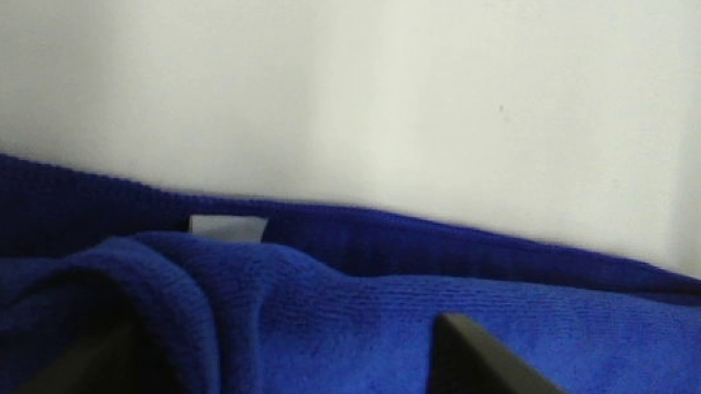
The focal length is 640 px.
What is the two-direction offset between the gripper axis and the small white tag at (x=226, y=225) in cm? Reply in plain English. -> Move 1.4cm to the left and 0.2cm up.
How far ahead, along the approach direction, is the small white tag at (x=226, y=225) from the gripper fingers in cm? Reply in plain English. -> I'd say 6.0cm.
